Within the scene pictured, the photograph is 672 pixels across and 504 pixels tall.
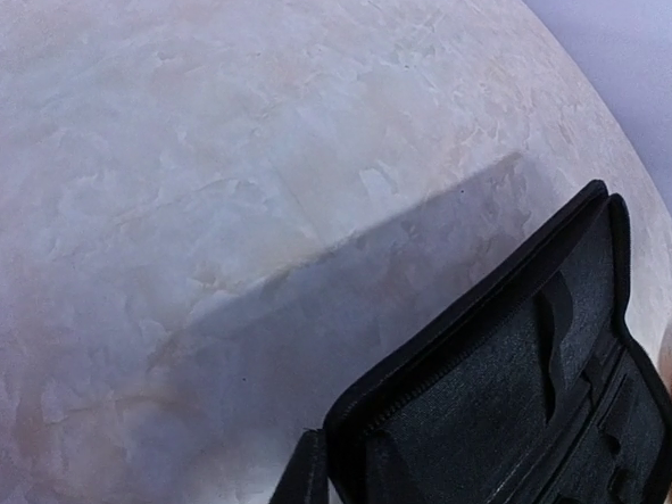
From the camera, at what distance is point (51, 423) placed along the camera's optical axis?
9.5 cm

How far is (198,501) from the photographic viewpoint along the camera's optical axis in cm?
10.6

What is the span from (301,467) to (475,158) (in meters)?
0.197

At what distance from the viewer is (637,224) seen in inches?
12.11

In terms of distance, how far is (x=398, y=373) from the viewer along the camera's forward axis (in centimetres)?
10.7

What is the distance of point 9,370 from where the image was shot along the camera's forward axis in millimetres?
94

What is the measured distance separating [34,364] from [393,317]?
0.134 meters

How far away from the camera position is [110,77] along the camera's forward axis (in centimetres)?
14.2

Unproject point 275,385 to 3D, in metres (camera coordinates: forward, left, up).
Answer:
(0.131, 0.021, -0.045)

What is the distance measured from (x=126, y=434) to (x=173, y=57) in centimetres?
15.5

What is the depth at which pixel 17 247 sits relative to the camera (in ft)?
0.351

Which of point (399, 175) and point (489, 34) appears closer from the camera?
point (399, 175)

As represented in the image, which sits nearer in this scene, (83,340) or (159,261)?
(83,340)

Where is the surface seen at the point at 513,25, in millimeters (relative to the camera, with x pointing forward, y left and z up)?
(340, -182, 233)

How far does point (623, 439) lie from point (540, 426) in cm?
9.9

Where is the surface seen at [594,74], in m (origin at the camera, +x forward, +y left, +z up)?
(0.434, -0.354, 0.243)

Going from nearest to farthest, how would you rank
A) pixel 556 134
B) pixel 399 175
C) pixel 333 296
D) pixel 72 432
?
pixel 72 432
pixel 333 296
pixel 399 175
pixel 556 134

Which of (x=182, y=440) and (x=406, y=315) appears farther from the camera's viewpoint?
(x=406, y=315)

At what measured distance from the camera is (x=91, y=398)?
0.340 ft

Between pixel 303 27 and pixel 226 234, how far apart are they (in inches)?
5.25

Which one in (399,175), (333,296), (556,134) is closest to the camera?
(333,296)

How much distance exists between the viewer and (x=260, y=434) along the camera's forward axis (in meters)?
0.123

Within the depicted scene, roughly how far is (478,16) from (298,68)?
228mm
